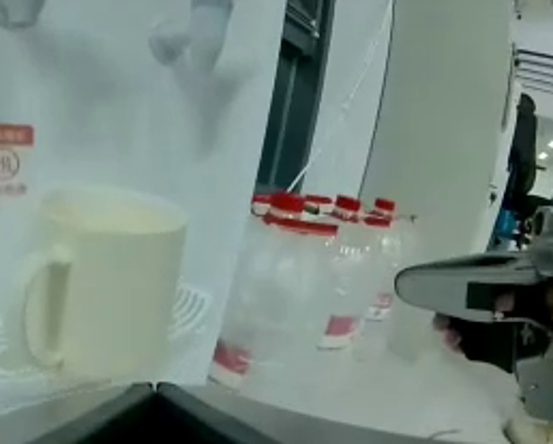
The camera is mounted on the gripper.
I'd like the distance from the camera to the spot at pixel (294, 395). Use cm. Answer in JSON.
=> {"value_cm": 78.3}
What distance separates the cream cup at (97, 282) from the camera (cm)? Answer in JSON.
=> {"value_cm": 12.1}
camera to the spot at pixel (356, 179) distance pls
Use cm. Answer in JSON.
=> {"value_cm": 128.2}
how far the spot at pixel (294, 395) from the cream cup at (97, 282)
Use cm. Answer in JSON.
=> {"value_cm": 78.6}
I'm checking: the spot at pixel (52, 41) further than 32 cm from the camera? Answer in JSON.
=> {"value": false}
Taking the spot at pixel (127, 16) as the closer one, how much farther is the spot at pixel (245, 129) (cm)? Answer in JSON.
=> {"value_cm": 8.9}
